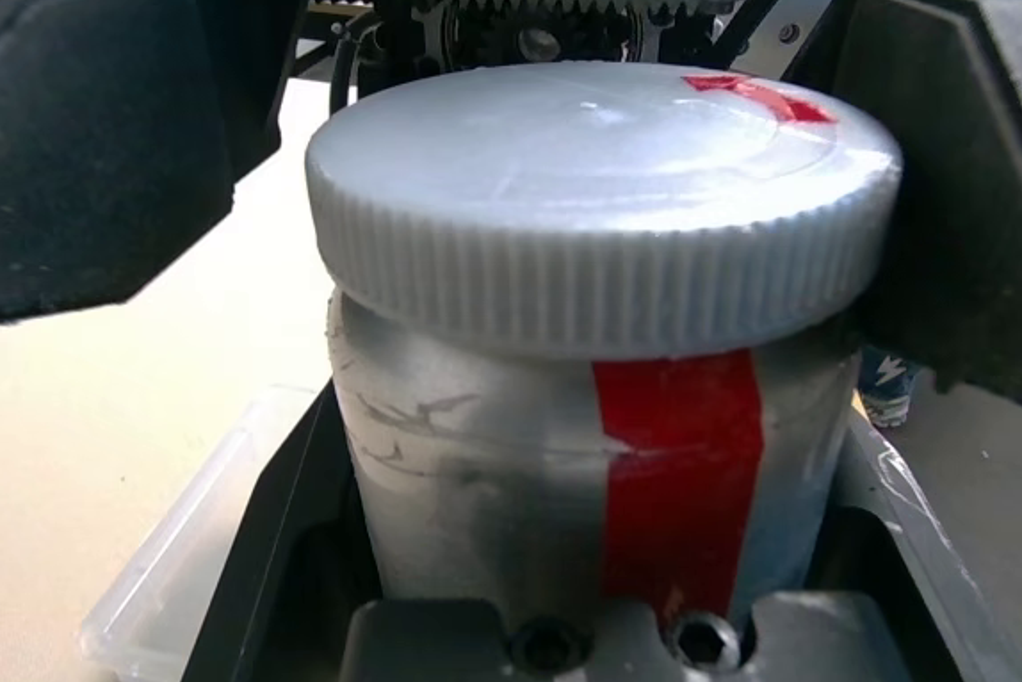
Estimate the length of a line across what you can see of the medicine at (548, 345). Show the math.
Actual span ≈ 5.2 cm
Opposite edges: (332, 351), (843, 339)
Span in the image = √((843 - 332)² + (351 - 339)²) = 511 px
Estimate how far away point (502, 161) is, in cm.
6.8
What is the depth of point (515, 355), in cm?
6.3
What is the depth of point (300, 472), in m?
0.091
